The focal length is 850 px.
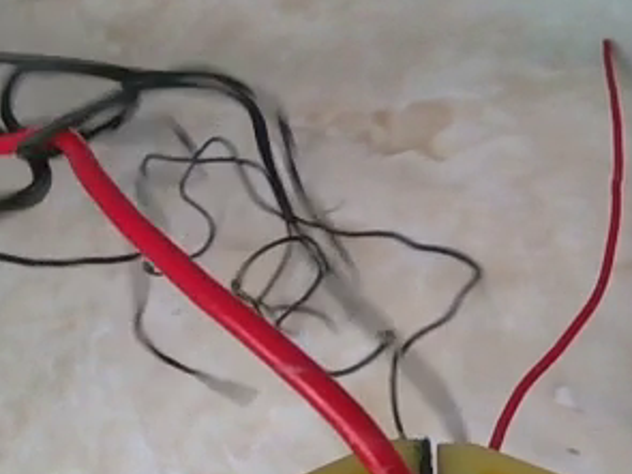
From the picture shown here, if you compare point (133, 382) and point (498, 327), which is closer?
point (498, 327)

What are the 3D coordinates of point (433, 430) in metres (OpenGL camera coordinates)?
(0.039, -0.063, -0.282)

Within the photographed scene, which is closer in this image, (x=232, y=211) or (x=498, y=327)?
(x=498, y=327)

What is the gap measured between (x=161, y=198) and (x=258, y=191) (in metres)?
0.059

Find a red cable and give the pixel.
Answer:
(202, 294)

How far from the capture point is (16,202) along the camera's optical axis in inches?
18.77

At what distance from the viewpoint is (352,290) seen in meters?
0.323

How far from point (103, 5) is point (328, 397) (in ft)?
1.581

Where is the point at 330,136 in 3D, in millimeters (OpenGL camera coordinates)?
(7, 43, -362)

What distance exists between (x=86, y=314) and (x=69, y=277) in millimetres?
28

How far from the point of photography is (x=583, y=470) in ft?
0.812

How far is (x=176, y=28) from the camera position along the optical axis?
461mm

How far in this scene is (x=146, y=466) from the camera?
13.70 inches

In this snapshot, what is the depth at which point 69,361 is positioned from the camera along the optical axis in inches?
15.73

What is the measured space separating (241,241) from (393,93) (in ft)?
0.296

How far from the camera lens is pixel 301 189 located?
0.360 metres

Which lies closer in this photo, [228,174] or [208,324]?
[208,324]

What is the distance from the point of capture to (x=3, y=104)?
0.525 meters
